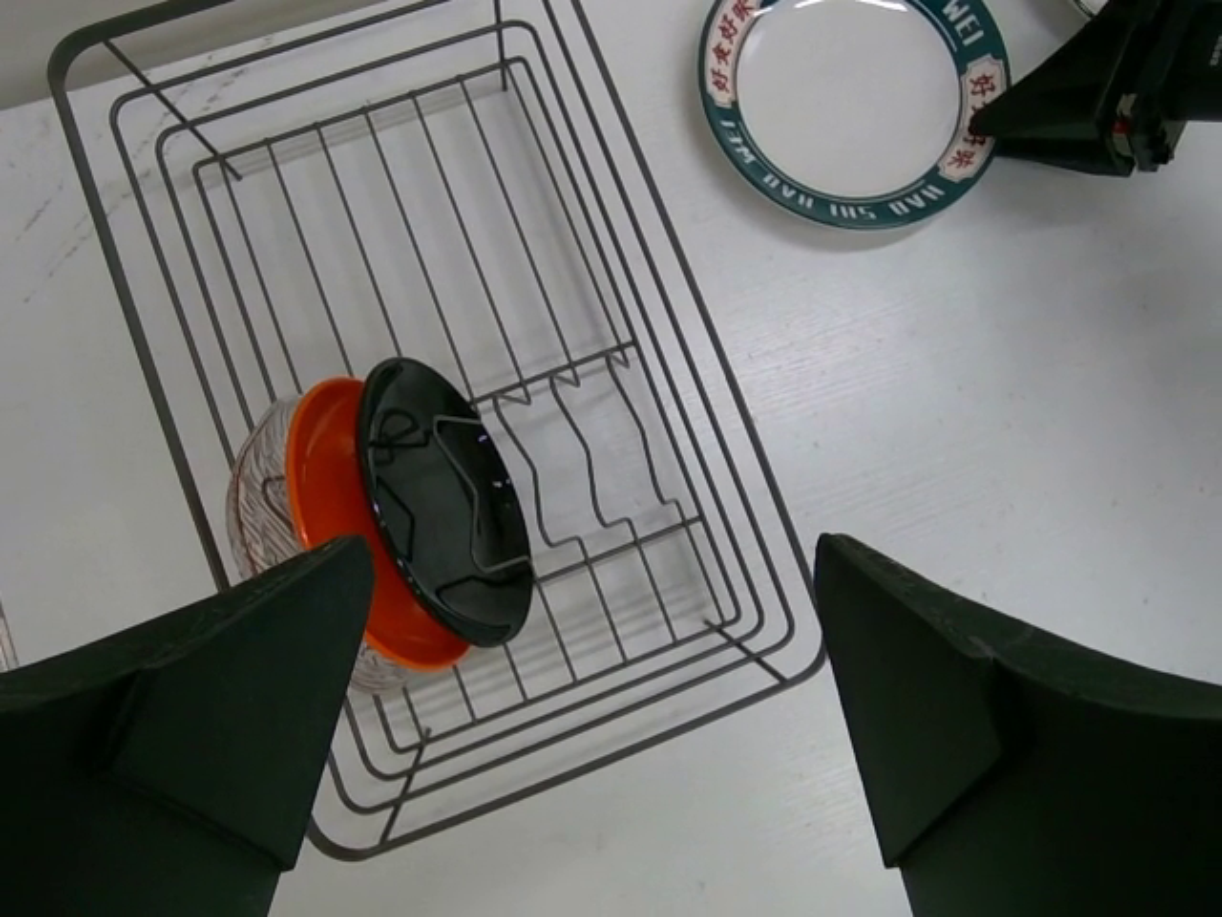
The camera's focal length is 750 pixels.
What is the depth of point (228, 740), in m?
0.10
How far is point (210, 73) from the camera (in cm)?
46.1
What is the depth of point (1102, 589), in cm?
46.3
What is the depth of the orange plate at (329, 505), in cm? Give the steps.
Actual size ≈ 13.0 cm
Opposite edges: (304, 395), (413, 667)
Apparent size = √((413 - 304)² + (667 - 395)²) = 293 px
Depth = focal length · actual size / apparent size = 750 · 13.0 / 293 = 33.3 cm
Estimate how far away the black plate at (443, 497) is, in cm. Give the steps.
Actual size ≈ 14.2 cm
Opposite edges: (384, 362), (503, 641)
Apparent size = √((503 - 384)² + (641 - 362)²) = 303 px
Depth = focal length · actual size / apparent size = 750 · 14.2 / 303 = 35.1 cm
